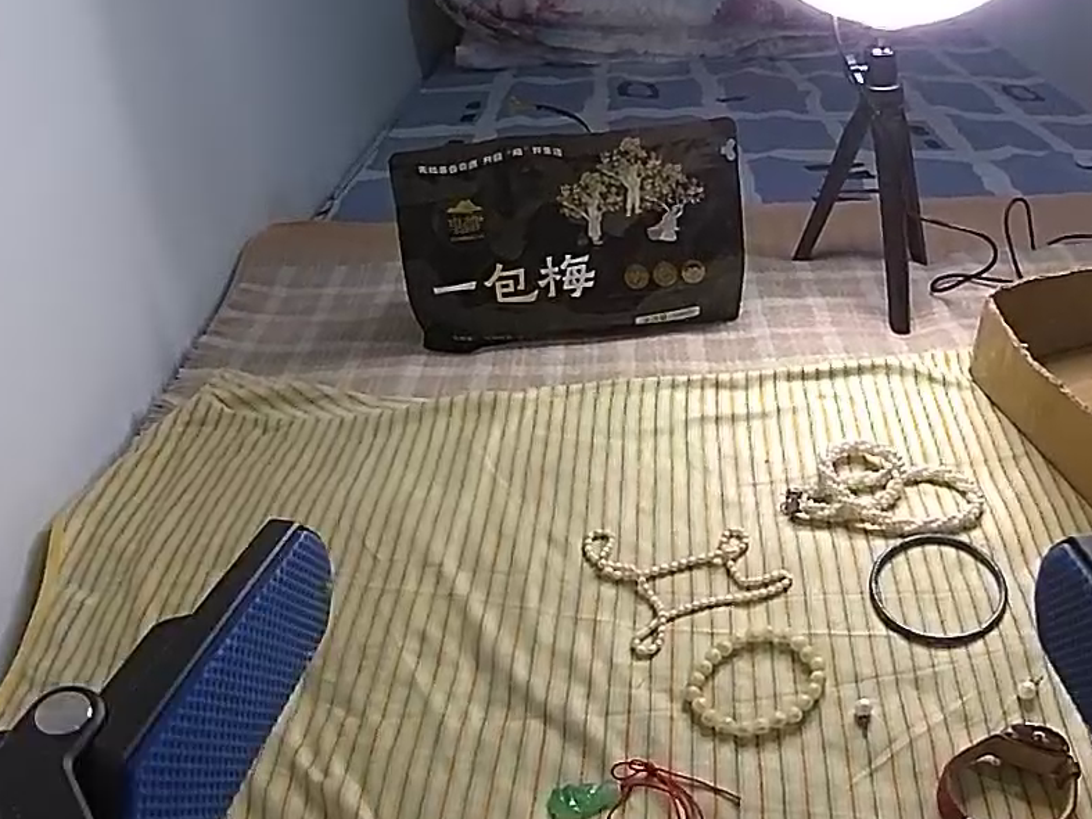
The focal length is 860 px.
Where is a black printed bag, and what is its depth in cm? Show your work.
Pixel: (581, 236)
Edges: (399, 254), (742, 217)
Size in the image = √((742 - 399)² + (254 - 217)²) = 345 px
True size ≈ 23.8 cm
Depth = focal length · true size / size in the image = 860 · 23.8 / 345 = 59.3 cm
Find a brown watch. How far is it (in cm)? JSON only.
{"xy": [1010, 793], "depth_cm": 29.5}
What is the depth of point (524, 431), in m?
0.514
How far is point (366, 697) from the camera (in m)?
0.344
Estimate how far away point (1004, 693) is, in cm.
33.9
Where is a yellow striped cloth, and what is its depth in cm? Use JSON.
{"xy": [421, 499], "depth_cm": 45.6}
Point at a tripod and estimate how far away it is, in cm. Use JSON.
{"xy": [887, 129], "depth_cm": 60.1}
